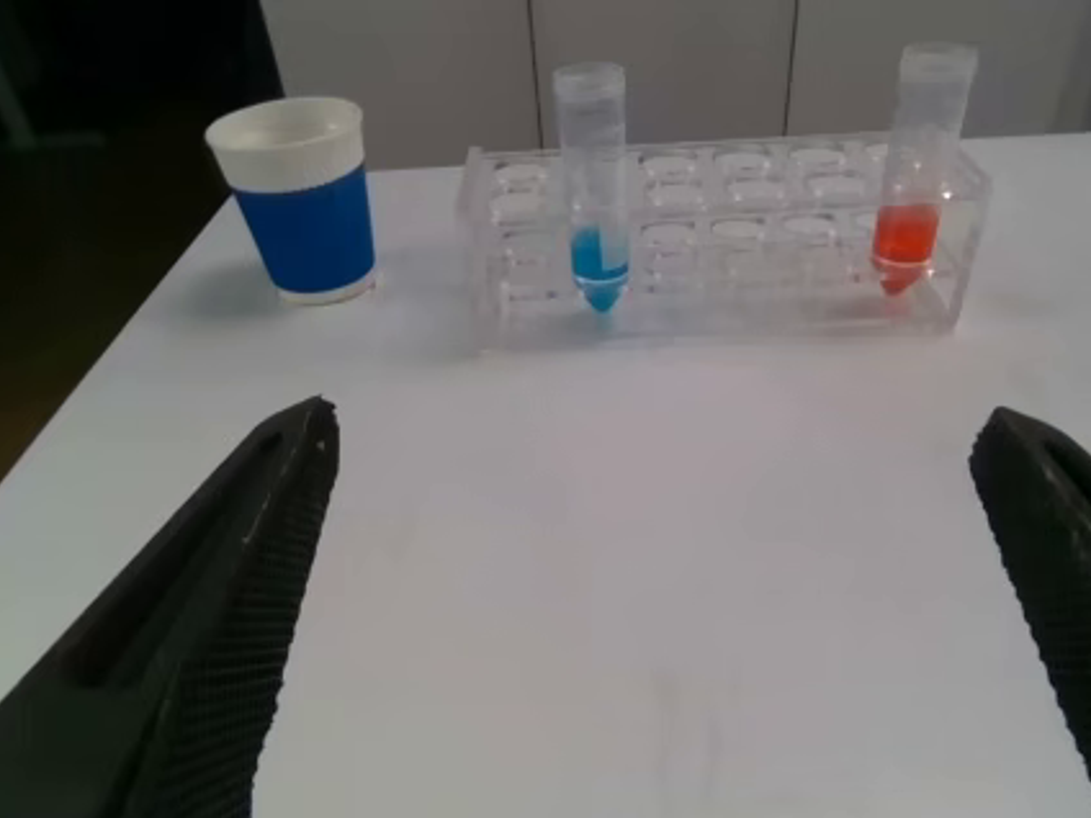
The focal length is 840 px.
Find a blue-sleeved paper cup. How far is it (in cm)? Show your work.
Position in the image: (320, 227)
Edge pixels: (282, 102), (299, 302)
Size in pixels = √((299 − 282)² + (302 − 102)²) = 201 px
Actual size ≈ 10.6 cm
Distance from the camera = focal length × actual size / size in pixels = 840 × 10.6 / 201 = 44.3 cm
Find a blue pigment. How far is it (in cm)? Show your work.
Position in the image: (600, 281)
Edge pixels: (599, 230), (599, 309)
Size in pixels = 309 − 230 = 79 px
Actual size ≈ 3.9 cm
Distance from the camera = focal length × actual size / size in pixels = 840 × 3.9 / 79 = 41.5 cm
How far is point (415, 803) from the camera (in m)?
0.241
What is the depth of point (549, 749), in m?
0.251
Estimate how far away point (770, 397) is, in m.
0.376
